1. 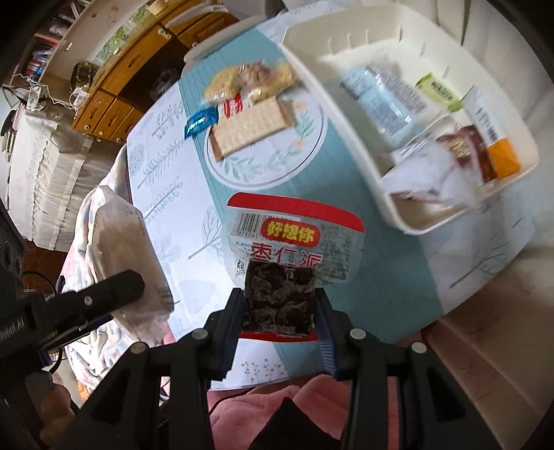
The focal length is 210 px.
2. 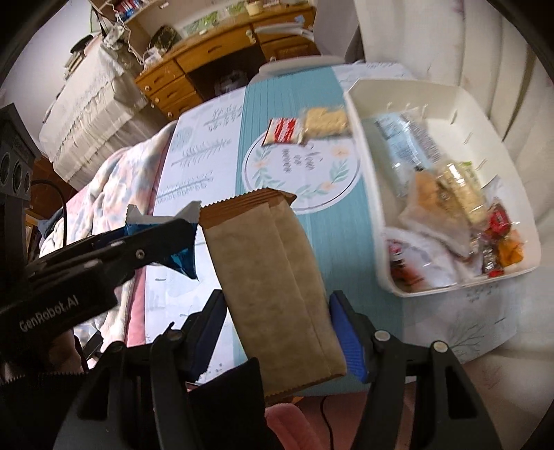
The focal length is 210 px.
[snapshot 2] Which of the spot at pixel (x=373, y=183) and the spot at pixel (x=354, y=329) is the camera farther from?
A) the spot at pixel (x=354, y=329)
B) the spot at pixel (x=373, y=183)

B) the spot at pixel (x=373, y=183)

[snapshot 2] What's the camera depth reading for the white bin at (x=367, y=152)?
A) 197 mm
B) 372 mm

A) 197 mm

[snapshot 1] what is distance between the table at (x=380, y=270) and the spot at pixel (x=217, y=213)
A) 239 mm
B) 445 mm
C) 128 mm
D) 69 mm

A) 239 mm

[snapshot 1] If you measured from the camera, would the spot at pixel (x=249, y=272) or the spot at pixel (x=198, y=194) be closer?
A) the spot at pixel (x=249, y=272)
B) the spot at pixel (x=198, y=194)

A) the spot at pixel (x=249, y=272)

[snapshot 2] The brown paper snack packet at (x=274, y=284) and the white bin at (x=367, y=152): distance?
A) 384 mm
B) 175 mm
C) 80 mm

B) 175 mm

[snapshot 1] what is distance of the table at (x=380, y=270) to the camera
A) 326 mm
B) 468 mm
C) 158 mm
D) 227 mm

D) 227 mm

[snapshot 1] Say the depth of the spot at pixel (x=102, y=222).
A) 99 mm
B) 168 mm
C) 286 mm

A) 99 mm

